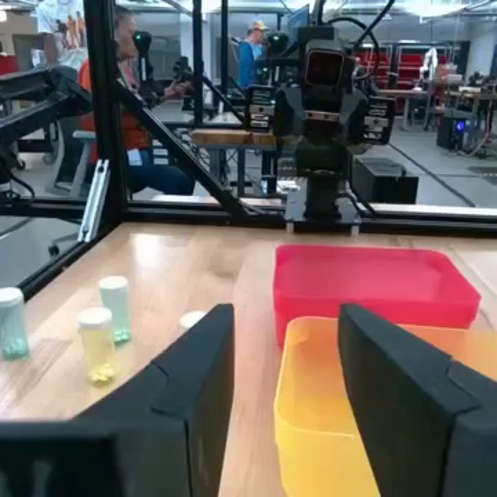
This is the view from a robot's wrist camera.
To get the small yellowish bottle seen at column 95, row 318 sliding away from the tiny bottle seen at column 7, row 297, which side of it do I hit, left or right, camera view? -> left
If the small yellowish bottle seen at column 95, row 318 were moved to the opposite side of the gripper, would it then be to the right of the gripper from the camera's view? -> yes
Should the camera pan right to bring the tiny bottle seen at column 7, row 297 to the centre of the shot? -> no
